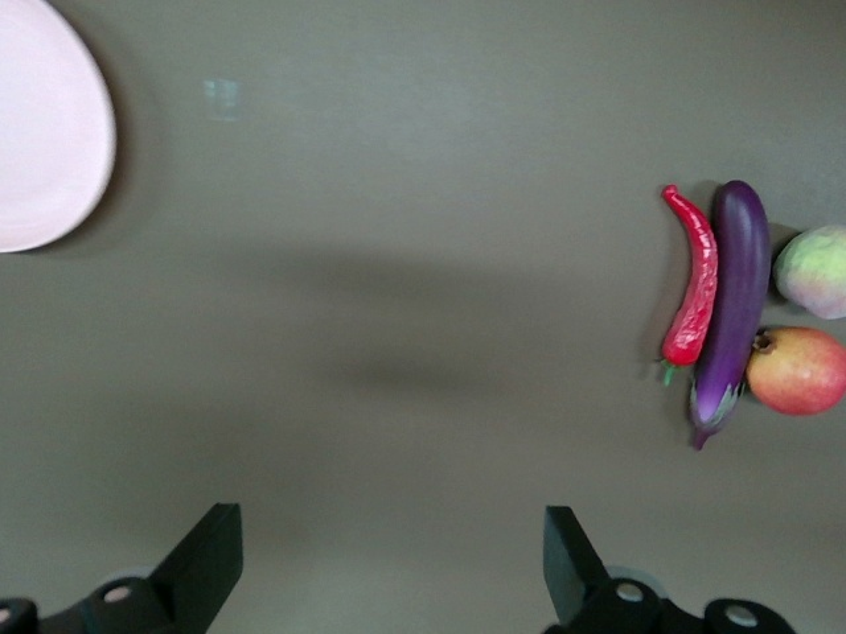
Prompt: What is the position of the red chili pepper relative to the gripper's fingertip point, as x, y, z in mm with camera axes x right, y down, z forward?
Response: (242, -50, 292)

Prompt: Along the camera axes (x right, y down, z forward), how far is the purple eggplant from the camera in each direction? Give signed values in mm.
Response: (265, -78, 427)

